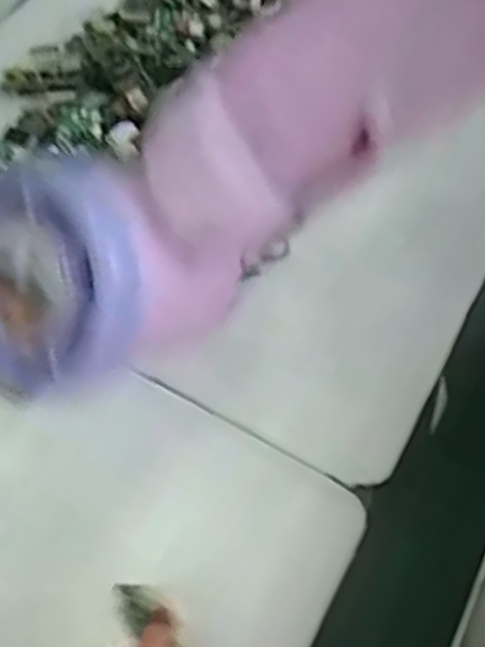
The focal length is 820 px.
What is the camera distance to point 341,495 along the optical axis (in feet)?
0.948

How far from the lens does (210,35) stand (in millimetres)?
353

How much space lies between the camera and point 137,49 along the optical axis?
0.337 metres

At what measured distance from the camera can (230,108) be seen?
192 mm

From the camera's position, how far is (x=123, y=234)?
0.608 ft

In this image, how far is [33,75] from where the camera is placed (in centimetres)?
35.0

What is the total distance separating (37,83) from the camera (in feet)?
1.146

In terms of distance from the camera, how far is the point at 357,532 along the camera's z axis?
0.285 metres
